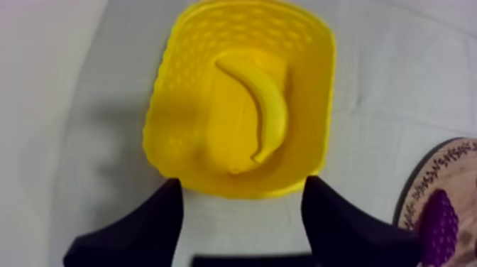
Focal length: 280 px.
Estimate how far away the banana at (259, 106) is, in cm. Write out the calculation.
True size ≈ 14.3 cm
Edges: (242, 60), (275, 150)
Size in the image = √((275 - 242)² + (150 - 60)²) = 96 px
Depth = focal length × true size / size in the image = 280 × 14.3 / 96 = 41.7 cm
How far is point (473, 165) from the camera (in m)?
0.346
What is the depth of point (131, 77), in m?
0.424
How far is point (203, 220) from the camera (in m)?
0.379
